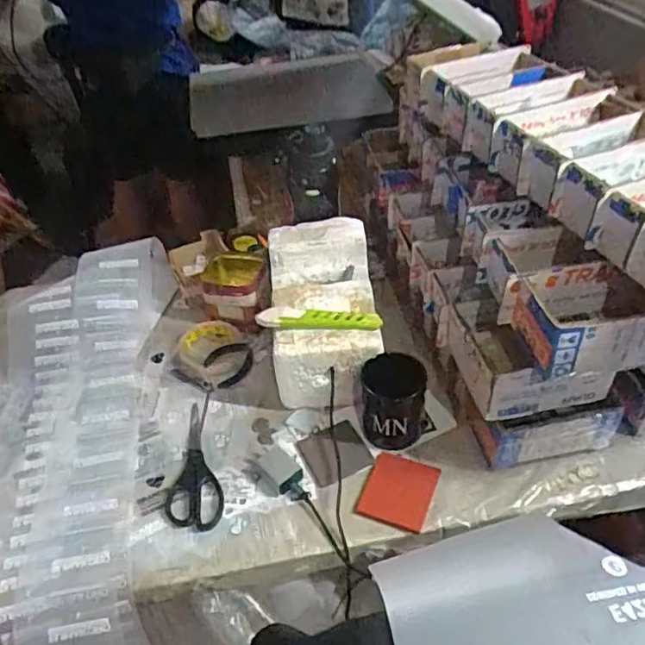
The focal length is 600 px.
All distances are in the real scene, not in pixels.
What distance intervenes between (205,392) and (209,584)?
28.0 cm

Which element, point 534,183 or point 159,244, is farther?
point 159,244

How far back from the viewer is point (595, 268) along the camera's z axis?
25.98 inches

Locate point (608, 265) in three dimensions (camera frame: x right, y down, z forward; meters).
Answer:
(0.314, -0.063, 0.664)

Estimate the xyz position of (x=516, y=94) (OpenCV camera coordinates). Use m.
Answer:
(0.266, -0.312, 0.827)

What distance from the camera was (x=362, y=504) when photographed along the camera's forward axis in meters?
0.708

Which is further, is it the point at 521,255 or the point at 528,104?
the point at 528,104

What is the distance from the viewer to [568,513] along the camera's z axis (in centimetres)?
70.9

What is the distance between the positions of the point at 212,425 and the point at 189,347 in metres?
0.162

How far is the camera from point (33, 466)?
788 mm

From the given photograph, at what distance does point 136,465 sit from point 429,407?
0.391 metres

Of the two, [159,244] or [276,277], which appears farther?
[159,244]

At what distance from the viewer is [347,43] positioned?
2234mm

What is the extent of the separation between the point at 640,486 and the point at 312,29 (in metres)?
2.182

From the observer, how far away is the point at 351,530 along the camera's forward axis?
2.273ft

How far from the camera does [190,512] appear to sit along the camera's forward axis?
71.5 cm

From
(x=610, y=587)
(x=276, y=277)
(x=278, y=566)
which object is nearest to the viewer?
(x=610, y=587)

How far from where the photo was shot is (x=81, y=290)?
1.003 metres

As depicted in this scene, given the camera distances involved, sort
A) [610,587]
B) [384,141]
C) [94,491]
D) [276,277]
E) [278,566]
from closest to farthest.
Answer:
[610,587], [278,566], [94,491], [276,277], [384,141]

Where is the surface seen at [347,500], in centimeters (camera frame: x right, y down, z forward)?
(2.9, 21.2, 71.7)

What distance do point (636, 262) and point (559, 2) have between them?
117.4 cm

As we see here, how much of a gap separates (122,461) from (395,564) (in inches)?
15.34

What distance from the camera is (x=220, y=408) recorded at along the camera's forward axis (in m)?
0.859
